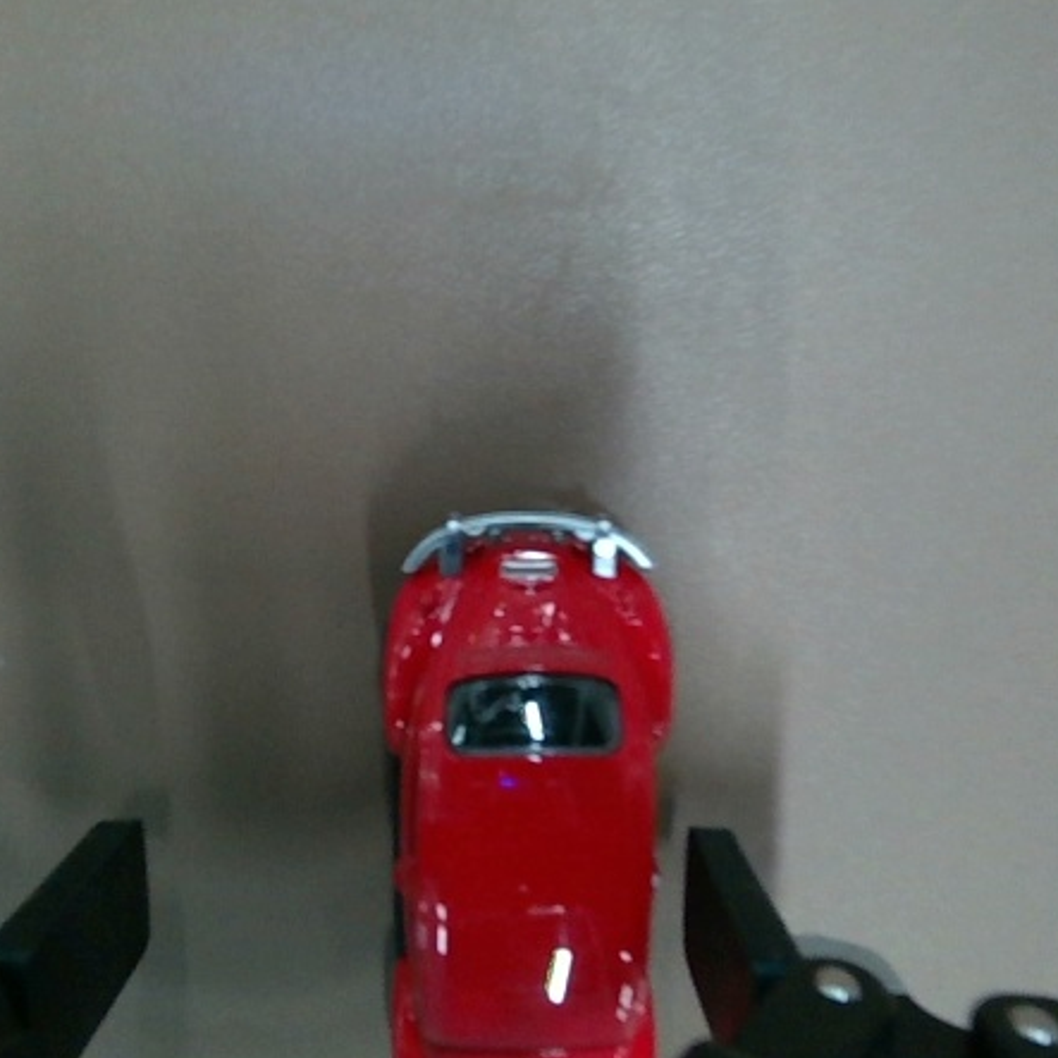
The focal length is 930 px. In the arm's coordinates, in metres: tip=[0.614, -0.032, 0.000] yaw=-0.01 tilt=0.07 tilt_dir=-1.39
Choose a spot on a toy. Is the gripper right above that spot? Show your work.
Toy: at (524, 822)
Going straight down, the gripper lands at: (424, 851)
Gap right in the picture ≈ 0.016 m
Gap up in the picture ≈ 0.024 m
Picture right, in the arm's axes = (cos(yaw), sin(yaw)) = (cos(-0.01), sin(-0.01)) = (1.000, -0.010)
Picture up, in the arm's axes = (-sin(yaw), cos(yaw)) = (0.010, 1.000)
Move = gap right × picture right + gap up × picture up = 0.016 × (1.000, -0.010) + 0.024 × (0.010, 1.000) = (0.016, 0.024) m
New position = tip + move = (0.614, -0.032) + (0.016, 0.024) = (0.630, -0.008) m
Length of the move = √(0.016² + 0.024²) = 0.029 m
Lined up (within 0.02 m)? 0.029 ≥ 0.02, so no
